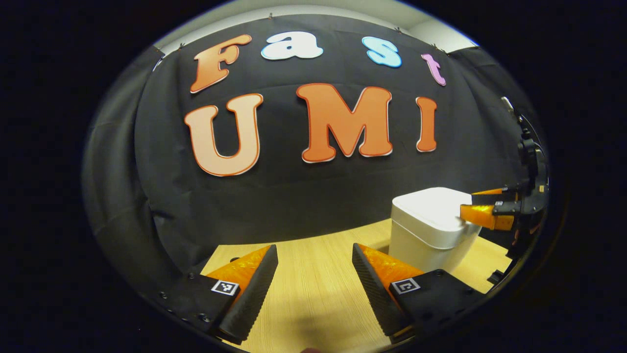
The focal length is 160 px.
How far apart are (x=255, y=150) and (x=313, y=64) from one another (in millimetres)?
405

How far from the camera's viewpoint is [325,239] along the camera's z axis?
23.41 inches

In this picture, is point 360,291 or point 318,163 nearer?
point 360,291

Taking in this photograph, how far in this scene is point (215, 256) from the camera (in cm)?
51.1

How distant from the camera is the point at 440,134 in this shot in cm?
60.7

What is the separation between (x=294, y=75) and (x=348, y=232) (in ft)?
2.384

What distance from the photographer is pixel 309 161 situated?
1.693ft

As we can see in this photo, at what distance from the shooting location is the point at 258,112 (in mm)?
436

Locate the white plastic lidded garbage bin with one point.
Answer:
(431, 230)

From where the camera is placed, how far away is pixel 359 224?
667 millimetres

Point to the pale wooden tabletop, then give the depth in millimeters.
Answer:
(313, 289), 360 millimeters

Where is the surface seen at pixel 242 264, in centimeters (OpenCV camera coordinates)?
(-5.1, 6.9, 9.0)

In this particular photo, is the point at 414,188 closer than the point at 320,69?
No

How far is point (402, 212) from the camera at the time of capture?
0.291 metres

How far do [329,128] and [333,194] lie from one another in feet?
0.895

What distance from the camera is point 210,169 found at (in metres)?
0.462

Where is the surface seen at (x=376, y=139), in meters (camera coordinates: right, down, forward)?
(0.241, -0.177, 0.544)

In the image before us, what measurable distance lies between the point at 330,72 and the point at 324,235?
2.377 ft

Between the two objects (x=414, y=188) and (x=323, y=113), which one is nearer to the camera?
(x=323, y=113)
